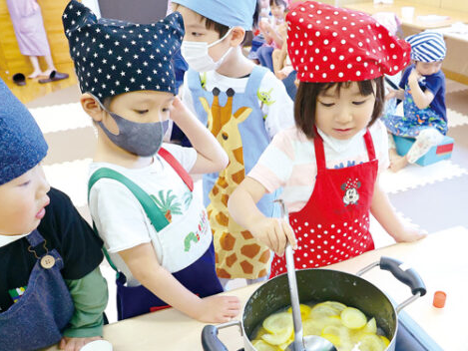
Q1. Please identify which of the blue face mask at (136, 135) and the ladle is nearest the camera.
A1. the ladle

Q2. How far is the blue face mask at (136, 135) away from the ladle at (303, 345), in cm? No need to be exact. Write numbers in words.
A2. forty-nine centimetres

